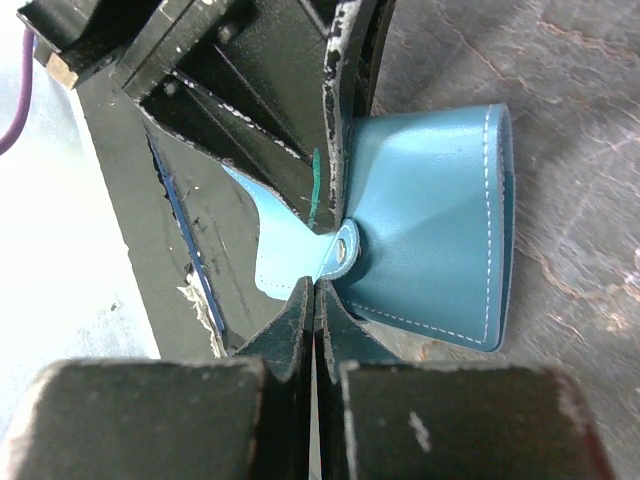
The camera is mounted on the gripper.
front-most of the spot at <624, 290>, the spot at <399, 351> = the spot at <624, 290>
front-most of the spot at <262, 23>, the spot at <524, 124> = the spot at <262, 23>
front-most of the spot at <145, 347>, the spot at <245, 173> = the spot at <245, 173>
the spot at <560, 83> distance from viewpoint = 0.124 m
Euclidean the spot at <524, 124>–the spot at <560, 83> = 0.015 m
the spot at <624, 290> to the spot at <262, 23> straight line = 0.126 m
